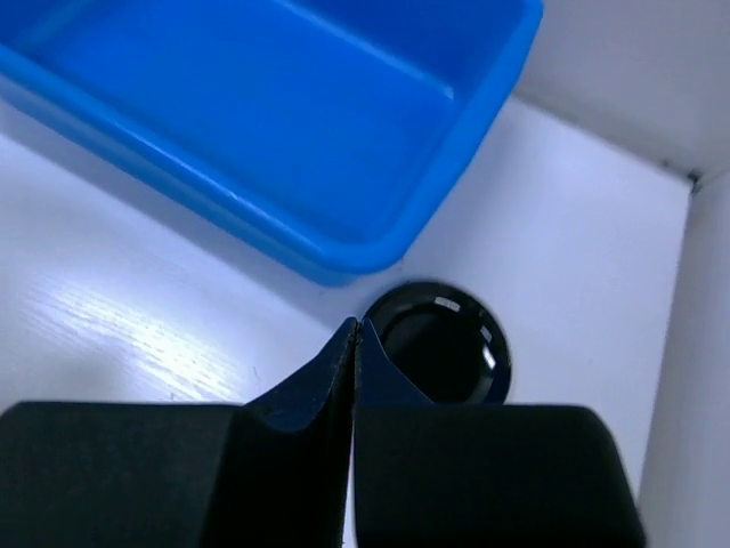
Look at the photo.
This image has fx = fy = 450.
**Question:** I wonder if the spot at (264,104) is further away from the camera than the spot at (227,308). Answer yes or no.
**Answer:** yes

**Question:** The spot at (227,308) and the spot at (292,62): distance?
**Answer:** 30.8 cm

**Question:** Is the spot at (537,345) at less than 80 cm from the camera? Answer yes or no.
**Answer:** yes

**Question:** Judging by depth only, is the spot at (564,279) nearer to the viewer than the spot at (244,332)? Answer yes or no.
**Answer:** no

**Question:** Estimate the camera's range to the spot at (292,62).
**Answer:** 53.0 cm

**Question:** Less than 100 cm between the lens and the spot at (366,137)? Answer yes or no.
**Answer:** yes

